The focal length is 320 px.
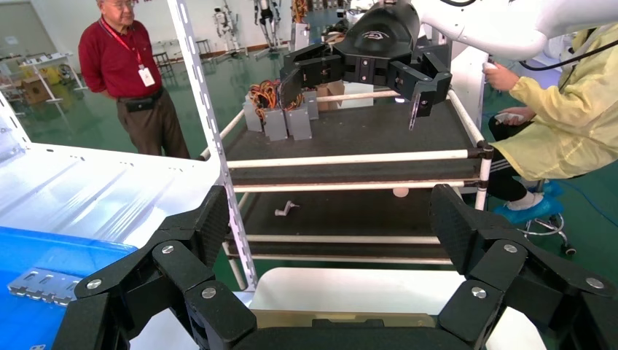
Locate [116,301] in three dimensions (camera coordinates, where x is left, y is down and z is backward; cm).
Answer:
(5.7, 3.6, -9.2)

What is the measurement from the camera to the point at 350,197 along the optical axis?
5.821ft

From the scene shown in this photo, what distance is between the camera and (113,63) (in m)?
2.138

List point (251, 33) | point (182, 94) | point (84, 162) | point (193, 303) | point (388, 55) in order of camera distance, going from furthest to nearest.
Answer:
point (251, 33), point (182, 94), point (84, 162), point (388, 55), point (193, 303)

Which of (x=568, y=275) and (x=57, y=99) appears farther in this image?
(x=57, y=99)

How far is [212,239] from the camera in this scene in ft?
0.441

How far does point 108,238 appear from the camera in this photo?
1.698 feet

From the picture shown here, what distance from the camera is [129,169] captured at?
0.684 meters

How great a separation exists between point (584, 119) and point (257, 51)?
18.384ft

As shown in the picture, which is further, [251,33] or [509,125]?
[251,33]

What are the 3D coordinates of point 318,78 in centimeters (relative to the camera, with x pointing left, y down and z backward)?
(-0.8, -9.7, -30.6)

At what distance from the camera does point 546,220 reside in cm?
189.9

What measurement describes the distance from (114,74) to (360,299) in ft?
7.481

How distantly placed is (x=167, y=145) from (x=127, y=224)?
2.391 m

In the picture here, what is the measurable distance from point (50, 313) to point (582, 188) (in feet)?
9.549

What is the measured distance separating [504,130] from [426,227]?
0.694 metres

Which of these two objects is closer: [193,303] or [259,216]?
[193,303]

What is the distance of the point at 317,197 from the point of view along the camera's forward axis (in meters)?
1.805

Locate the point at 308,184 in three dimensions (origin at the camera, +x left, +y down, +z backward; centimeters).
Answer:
(0.5, 2.3, -124.3)

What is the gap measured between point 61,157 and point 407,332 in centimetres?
86.9

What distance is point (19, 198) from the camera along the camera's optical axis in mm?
585

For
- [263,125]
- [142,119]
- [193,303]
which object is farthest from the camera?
[142,119]

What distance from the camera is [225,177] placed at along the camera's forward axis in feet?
2.242
